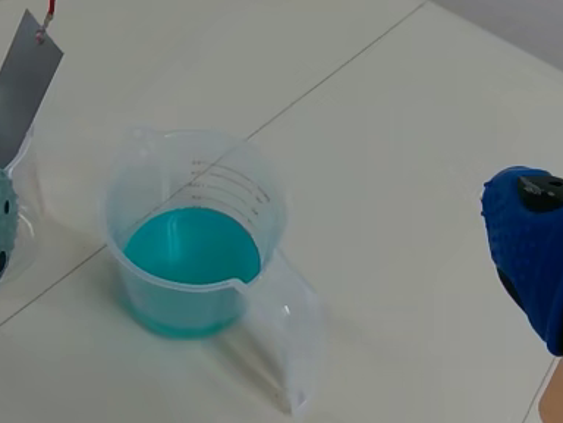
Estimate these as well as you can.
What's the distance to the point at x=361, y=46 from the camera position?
515 mm

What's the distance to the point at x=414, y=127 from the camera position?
463 mm

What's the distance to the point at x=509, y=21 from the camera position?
665 mm

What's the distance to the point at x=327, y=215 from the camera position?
402 mm

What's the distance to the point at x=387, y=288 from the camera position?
374 mm

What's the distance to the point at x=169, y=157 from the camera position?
316 mm

